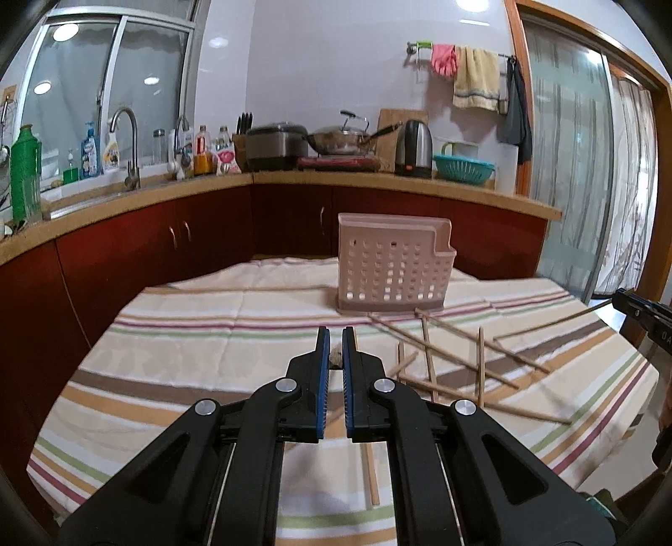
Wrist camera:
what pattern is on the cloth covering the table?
Multicoloured stripes
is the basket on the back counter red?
No, it's turquoise.
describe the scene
A kitchen with a table in front, where wooden sticks lie scattered next to a perforated plastic container. Behind it a curved counter with dark red cabinets holds a sink, cookware, a kettle and bottles. Black gripper jaws reach in from the bottom, and part of another gripper shows at the right edge.
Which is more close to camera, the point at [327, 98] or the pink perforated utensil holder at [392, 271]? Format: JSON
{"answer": "pink perforated utensil holder at [392, 271]"}
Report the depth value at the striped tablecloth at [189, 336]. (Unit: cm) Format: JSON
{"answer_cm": 32.5}
